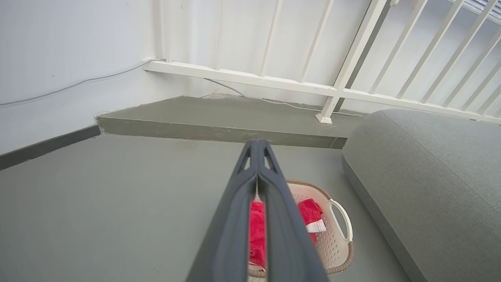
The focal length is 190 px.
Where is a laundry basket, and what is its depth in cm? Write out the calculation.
Pixel: (334, 245)
Opposite edges: (310, 183), (347, 267)
Apparent size = √((347 − 310)² + (267 − 183)²) = 92 px
Physical size ≈ 20.8 cm
Depth = focal length × physical size / apparent size = 190 × 20.8 / 92 = 43.0 cm
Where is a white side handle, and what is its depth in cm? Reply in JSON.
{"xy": [348, 239], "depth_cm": 40.8}
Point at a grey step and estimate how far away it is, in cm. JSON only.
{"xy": [230, 118], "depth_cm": 83.9}
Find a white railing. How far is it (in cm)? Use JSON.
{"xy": [336, 91], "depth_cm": 89.8}
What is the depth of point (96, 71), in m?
0.593
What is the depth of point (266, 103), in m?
1.026
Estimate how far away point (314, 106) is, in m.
1.127
